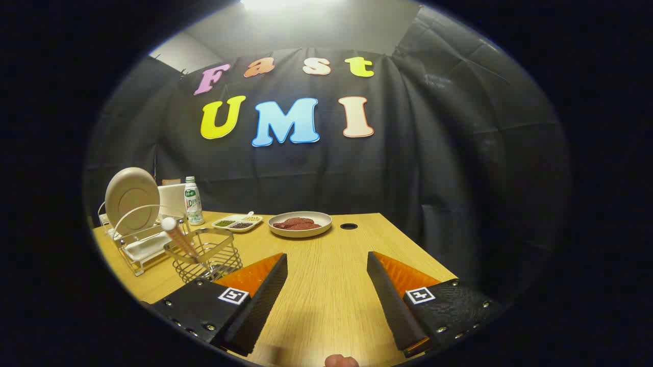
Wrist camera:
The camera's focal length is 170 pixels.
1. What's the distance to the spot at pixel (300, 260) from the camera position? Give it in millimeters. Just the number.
299
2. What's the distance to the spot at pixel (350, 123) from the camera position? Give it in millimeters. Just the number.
802
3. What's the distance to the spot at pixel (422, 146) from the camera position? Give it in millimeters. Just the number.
747
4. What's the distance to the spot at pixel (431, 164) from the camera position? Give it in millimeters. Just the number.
711
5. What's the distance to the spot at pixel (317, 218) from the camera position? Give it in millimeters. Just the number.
552
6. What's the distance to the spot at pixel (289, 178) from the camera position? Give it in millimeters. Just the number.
800
